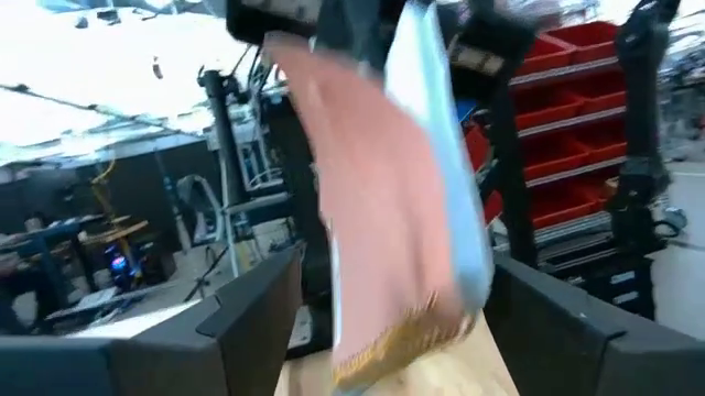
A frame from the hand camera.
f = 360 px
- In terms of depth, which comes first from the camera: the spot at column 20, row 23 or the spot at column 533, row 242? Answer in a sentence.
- Checking the spot at column 20, row 23 against the spot at column 533, row 242, the one with less depth is the spot at column 533, row 242.
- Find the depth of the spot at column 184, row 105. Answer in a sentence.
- The camera sees the spot at column 184, row 105 at a depth of 3.77 m.
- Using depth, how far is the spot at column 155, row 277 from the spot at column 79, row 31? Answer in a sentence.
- The real-world distance between the spot at column 155, row 277 and the spot at column 79, row 31 is approximately 2.50 m.
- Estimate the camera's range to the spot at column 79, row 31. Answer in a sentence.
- The distance between the lens and the spot at column 79, row 31 is 3.39 m.
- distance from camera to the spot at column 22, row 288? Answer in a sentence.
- The spot at column 22, row 288 lies at roughly 3.13 m from the camera.
